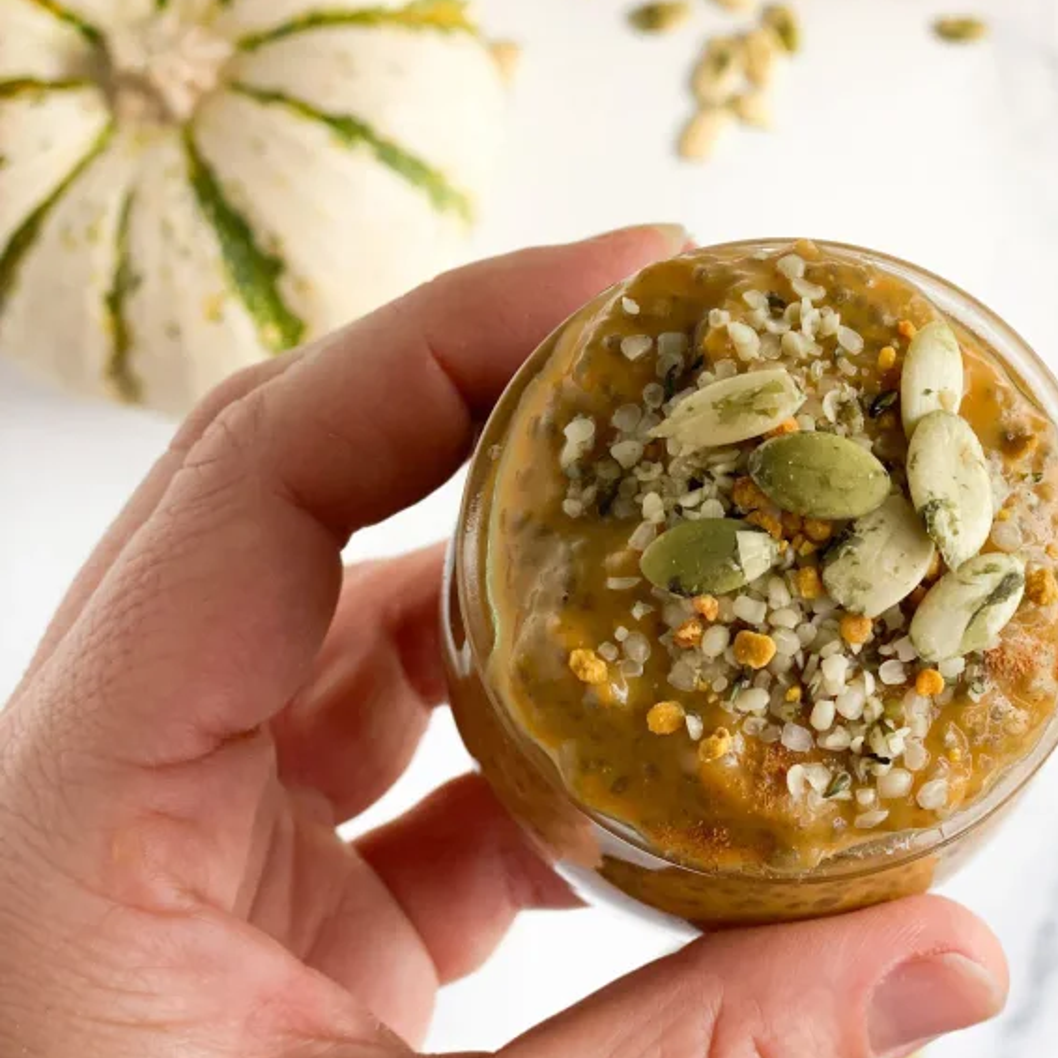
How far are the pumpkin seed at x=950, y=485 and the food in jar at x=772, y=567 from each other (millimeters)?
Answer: around 18 millimeters
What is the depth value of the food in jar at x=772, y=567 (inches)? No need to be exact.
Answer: around 10 inches
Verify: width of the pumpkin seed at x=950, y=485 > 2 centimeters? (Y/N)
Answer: N
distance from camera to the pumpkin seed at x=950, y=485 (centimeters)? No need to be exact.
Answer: around 26 centimeters
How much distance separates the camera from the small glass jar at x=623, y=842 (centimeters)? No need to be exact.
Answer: around 27 centimeters
